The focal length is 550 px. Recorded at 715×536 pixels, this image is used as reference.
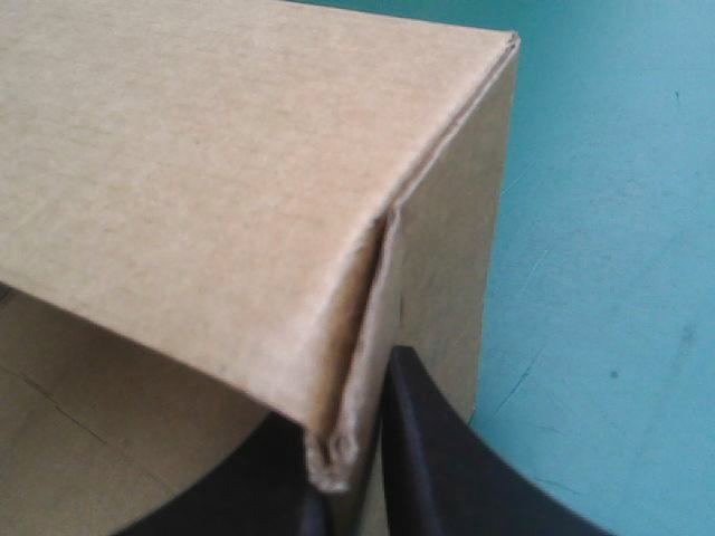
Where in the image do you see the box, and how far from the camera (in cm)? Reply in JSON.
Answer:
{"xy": [225, 168], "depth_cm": 9.9}

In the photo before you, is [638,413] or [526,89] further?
[526,89]

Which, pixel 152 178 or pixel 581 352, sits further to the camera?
pixel 581 352

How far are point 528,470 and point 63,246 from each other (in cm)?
20.1

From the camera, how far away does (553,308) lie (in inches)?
9.89

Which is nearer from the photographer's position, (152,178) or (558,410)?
(152,178)

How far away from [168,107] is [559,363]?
0.644 ft

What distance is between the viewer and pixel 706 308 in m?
0.236

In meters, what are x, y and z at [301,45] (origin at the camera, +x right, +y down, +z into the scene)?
(-0.012, -0.044, 0.125)

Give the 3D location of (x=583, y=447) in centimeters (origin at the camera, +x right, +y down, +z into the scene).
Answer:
(9.1, 8.3, 22.4)

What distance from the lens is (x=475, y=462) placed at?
76 mm

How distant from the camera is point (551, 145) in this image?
29.0 cm

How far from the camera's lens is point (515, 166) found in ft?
0.952

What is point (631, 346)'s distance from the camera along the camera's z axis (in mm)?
236

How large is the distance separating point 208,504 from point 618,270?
232mm

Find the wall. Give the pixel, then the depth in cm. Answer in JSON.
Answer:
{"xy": [603, 223], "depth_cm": 26.4}

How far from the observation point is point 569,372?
0.238 meters

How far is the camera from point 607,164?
27.8 centimetres

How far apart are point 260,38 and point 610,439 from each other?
0.657 ft
